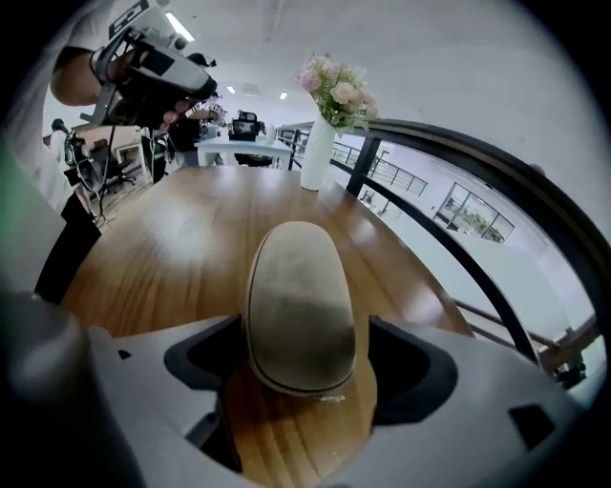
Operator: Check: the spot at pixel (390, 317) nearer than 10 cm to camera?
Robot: no
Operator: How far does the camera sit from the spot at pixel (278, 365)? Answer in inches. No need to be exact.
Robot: 3 in
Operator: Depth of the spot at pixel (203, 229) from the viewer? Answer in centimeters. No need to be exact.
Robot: 18 cm
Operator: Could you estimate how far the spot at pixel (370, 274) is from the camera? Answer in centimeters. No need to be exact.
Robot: 19 cm
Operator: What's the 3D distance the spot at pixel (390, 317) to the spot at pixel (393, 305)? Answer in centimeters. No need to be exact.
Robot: 2 cm
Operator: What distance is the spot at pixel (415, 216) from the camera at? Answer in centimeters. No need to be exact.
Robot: 32 cm
